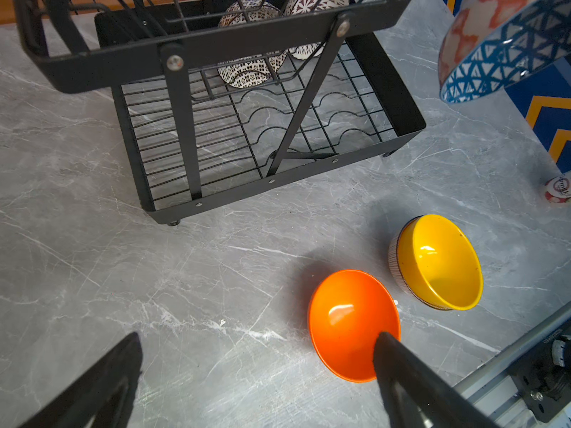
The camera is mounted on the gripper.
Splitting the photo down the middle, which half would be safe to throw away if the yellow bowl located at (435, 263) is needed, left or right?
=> Left.
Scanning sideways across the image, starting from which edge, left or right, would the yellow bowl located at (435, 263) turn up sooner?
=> Right.
